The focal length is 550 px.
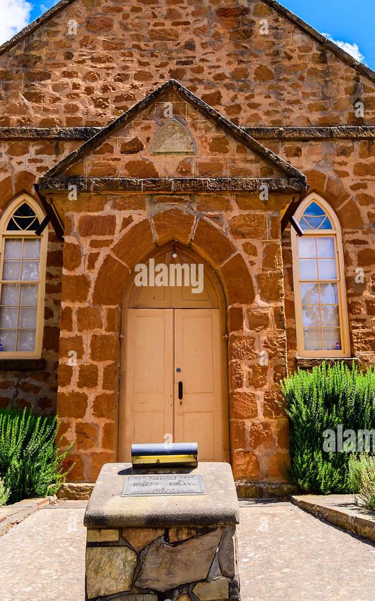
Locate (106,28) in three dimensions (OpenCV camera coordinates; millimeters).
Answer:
(-1575, -5302, 10771)

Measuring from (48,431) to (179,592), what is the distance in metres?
5.09

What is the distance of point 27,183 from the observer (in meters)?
9.94

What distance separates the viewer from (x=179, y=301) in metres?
8.63

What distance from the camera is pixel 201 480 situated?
9.86 ft

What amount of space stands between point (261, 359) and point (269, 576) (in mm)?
3538

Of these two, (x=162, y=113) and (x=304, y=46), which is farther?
(x=304, y=46)

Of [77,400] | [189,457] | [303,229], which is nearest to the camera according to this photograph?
[189,457]

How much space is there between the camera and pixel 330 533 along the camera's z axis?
18.4 ft

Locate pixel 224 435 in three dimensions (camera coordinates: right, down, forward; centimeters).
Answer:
(54, 200, 818)

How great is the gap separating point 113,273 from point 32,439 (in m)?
2.50

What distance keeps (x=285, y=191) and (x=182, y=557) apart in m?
6.18

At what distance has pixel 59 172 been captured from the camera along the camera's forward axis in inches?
311

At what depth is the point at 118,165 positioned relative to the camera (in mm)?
8022

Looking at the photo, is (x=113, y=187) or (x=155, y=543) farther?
(x=113, y=187)

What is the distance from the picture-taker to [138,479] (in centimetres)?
304

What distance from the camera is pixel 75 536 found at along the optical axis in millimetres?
5566

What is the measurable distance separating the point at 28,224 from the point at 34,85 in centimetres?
271

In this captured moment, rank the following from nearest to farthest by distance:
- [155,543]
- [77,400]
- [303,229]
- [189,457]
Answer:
[155,543], [189,457], [77,400], [303,229]

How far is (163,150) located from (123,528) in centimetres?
635

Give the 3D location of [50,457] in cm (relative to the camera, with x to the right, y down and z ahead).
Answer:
(-183, 210, 728)

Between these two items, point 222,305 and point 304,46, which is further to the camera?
point 304,46

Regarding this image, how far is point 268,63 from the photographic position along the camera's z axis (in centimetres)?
1068
